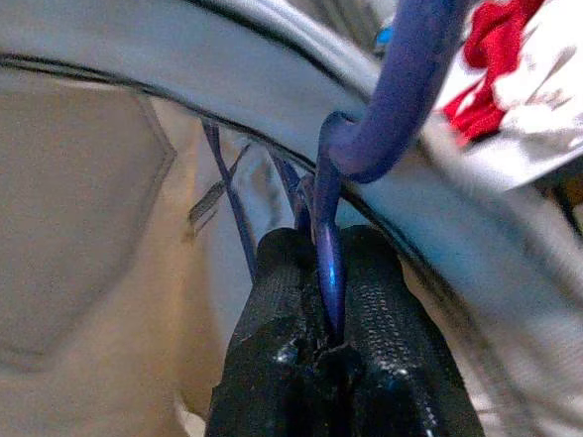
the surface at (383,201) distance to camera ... 8.0 cm
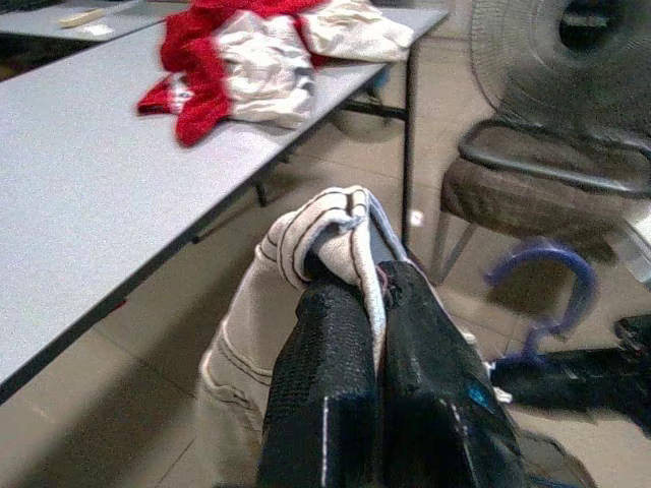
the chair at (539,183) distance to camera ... 87.8 cm
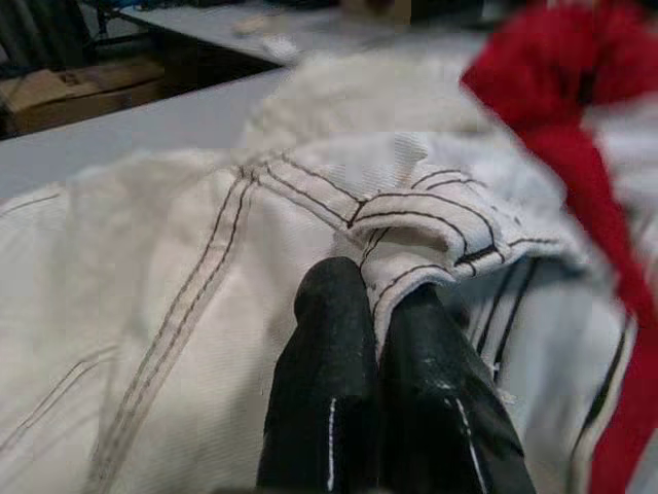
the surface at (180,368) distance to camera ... 10.7 cm
